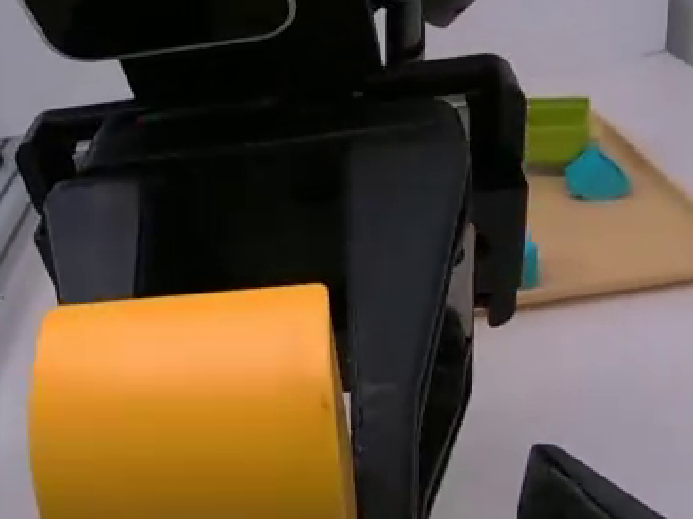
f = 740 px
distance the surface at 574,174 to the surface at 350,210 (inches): 20
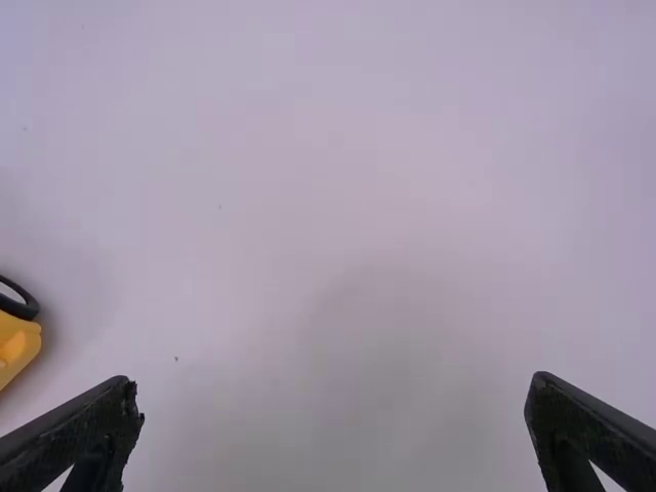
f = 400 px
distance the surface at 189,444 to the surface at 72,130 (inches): 6
